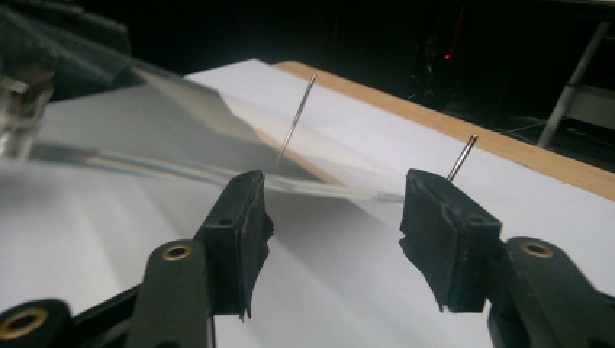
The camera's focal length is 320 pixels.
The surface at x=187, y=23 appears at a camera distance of 111.9 cm.
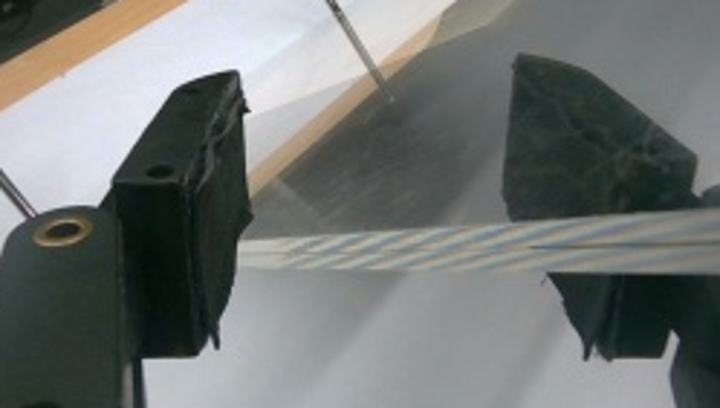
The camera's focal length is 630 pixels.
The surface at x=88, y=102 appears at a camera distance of 37.2 cm.
